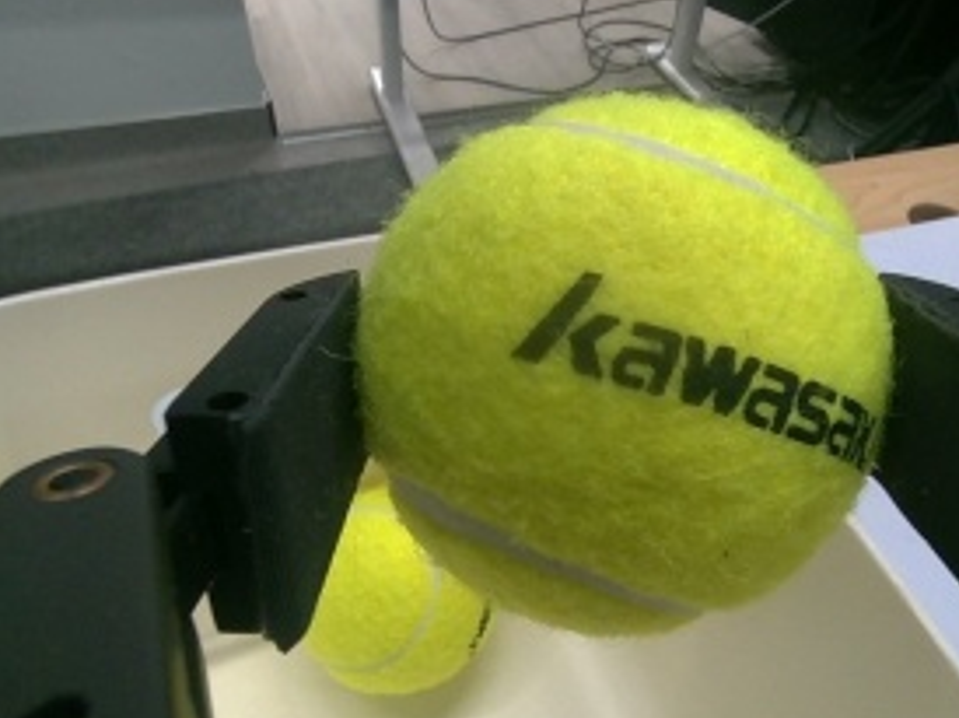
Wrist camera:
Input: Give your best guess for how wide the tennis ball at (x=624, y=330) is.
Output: 5.3 centimeters
